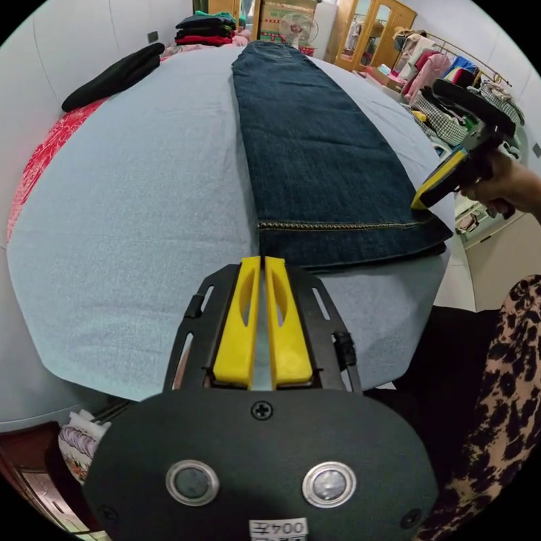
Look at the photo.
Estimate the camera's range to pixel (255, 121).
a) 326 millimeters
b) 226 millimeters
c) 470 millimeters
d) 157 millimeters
a
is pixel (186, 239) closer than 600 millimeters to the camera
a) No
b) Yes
b
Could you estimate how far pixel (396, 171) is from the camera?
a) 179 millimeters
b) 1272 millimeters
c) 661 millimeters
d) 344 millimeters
d
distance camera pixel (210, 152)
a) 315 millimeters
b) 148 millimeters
a
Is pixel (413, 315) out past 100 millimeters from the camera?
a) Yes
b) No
a
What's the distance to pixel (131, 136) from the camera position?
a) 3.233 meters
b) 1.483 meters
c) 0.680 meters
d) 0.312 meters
d
